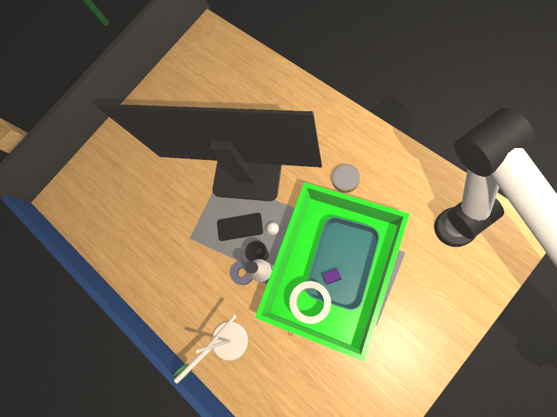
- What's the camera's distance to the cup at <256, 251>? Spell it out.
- One hundred sixteen centimetres.
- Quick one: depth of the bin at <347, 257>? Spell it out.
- One hundred eleven centimetres.
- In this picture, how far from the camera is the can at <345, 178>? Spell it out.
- One hundred fourteen centimetres.
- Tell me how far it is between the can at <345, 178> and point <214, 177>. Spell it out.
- Forty-three centimetres.
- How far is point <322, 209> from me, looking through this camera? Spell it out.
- One hundred sixteen centimetres.
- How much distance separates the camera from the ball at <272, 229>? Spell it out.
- One hundred thirteen centimetres.
